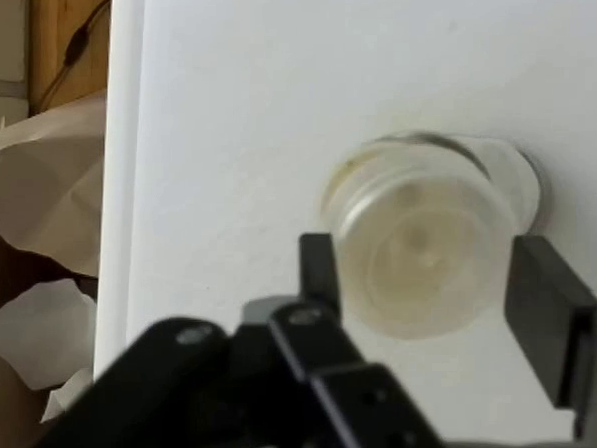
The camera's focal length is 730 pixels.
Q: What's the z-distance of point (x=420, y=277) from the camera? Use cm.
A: 18.4
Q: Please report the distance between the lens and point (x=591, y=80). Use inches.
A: 10.1
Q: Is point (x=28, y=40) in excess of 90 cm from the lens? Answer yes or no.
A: Yes
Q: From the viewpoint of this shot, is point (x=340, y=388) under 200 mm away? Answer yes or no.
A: Yes
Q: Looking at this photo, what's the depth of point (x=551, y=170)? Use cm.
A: 26.4
